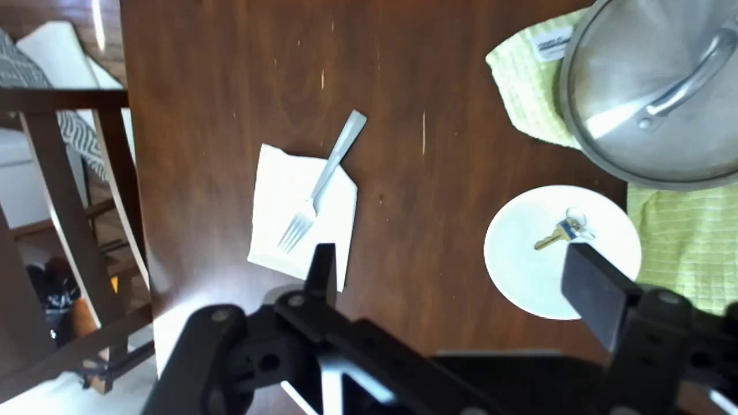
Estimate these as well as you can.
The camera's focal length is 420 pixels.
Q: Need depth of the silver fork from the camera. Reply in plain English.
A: Along the camera's viewing axis, the silver fork is 542 millimeters out.
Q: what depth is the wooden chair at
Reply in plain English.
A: The camera sees the wooden chair at a depth of 679 millimeters.
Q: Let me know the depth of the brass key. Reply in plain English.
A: The brass key appears at a camera distance of 418 millimeters.
